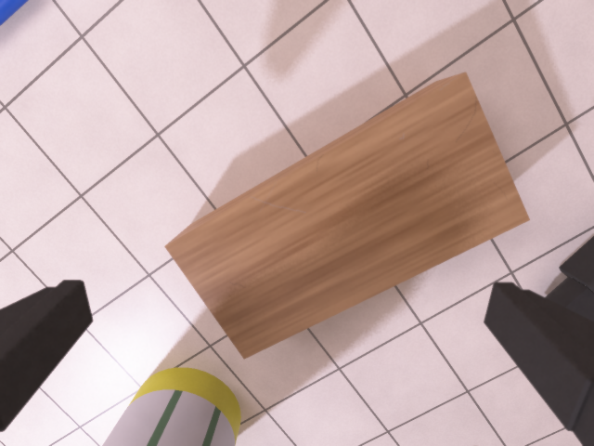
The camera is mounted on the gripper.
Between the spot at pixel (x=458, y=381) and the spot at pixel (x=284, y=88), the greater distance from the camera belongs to the spot at pixel (x=458, y=381).
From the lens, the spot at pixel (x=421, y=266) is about 12.3 centimeters away.
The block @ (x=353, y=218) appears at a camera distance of 12.0 centimeters.
